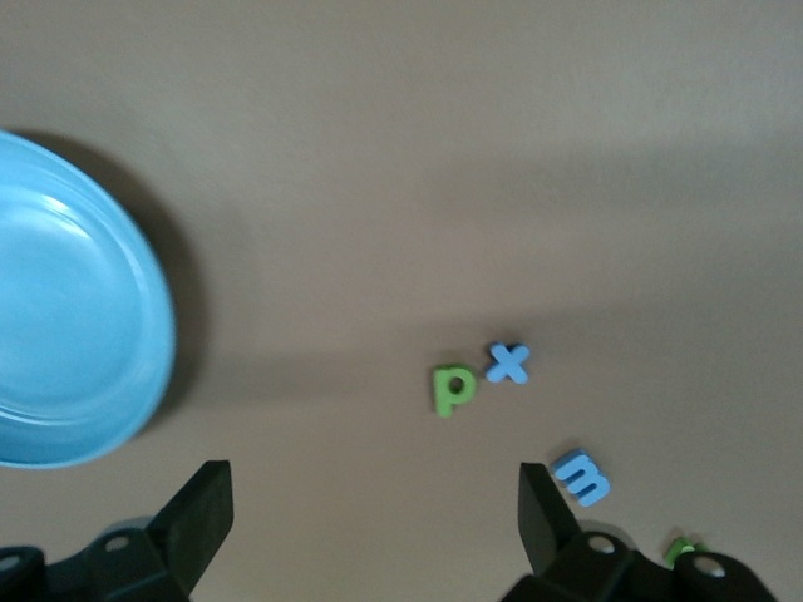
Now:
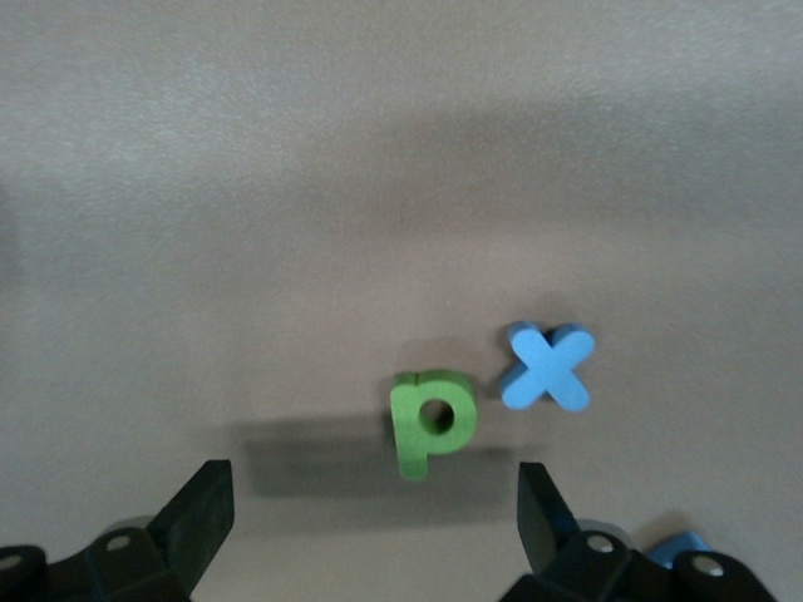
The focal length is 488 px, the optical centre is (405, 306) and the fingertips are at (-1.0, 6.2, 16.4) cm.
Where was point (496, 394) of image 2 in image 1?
[483, 375]
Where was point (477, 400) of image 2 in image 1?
[476, 378]
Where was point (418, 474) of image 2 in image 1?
[447, 414]
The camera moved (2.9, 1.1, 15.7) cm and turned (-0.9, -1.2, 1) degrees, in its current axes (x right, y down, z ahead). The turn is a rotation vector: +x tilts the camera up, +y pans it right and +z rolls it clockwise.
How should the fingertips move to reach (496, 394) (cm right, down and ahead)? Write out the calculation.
Same point in image 1: (483, 375)
Lens distortion: small
With the camera's turn undone = (483, 375) rotated by (0.9, 1.2, -1) degrees = (494, 366)
Parallax in y = 366 − 394 = -28 px
Pixels from centre = 366 − 306 = 60 px
Depth = (focal length × move down − pixels from centre × move ahead) ÷ parallax = (488 × 1.1 − 60 × 15.7) ÷ (-28) = (536.8 − 942) ÷ (-28) = -405.2 ÷ (-28) = 14.5 cm
Right of the camera = (x − centre x) × depth ÷ focal length = (496 − 405) × 14.5 ÷ 488 = 2.7 cm
Down from the camera = (y − centre y) × depth ÷ focal length = (394 − 306) × 14.5 ÷ 488 = 2.6 cm
Offset = (right, down, depth) − fingertips = (2.7, 2.6, 14.5) − (-1.0, 6.2, 16.4) = (3.7, -3.6, -1.9) cm
Between the fingers? no
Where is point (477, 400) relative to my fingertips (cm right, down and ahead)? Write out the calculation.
Same point in image 1: (476, 378)
Lens distortion: small
With the camera's turn undone = (476, 378) rotated by (0.9, 1.2, -1) degrees = (487, 369)
Parallax in y = 369 − 400 = -31 px
Pixels from centre = 369 − 306 = 63 px
Depth = (focal length × move down − pixels from centre × move ahead) ÷ parallax = (488 × 1.1 − 63 × 15.7) ÷ (-31) = (536.8 − 989.1) ÷ (-31) = -452.3 ÷ (-31) = 14.6 cm
Right of the camera = (x − centre x) × depth ÷ focal length = (477 − 405) × 14.6 ÷ 488 = 2.2 cm
Down from the camera = (y − centre y) × depth ÷ focal length = (400 − 306) × 14.6 ÷ 488 = 2.8 cm
Offset = (right, down, depth) − fingertips = (2.2, 2.8, 14.6) − (-1.0, 6.2, 16.4) = (3.2, -3.4, -1.8) cm
Between the fingers? no
